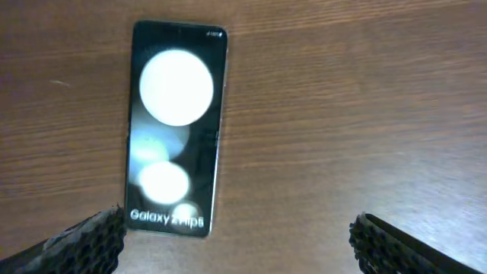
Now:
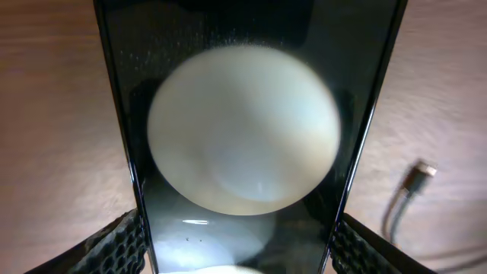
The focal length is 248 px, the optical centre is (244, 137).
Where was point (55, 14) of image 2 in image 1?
[269, 149]
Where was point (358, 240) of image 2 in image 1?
on the gripper
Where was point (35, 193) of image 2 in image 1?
out of view
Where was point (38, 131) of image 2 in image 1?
[225, 232]
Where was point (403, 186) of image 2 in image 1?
out of view
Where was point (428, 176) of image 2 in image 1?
out of view
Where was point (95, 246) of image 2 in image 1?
on the gripper
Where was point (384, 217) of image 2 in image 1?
out of view
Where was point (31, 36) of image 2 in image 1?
[248, 162]
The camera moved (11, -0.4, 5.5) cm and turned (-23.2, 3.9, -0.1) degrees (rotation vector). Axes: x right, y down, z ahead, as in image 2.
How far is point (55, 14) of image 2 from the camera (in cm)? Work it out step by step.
Match in image 1: (269, 149)
Lens distortion: small
With the camera's turn undone = (269, 149) rotated by (23.2, -3.9, 0.1) degrees = (253, 45)
Parallax in x = 253 − 55 = 198 px
Pixels from centre = 253 − 244 = 9 px
Depth = (focal length × move right − pixels from centre × move ahead) / parallax = (248 × 11 − 9 × 5.5) / 198 = (2728 − 49.5) / 198 = 2678.5 / 198 = 13.5 cm
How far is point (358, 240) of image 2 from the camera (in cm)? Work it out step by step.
Match in image 1: it moves with the camera, so can't triangulate
Depth ≈ 7.6 cm
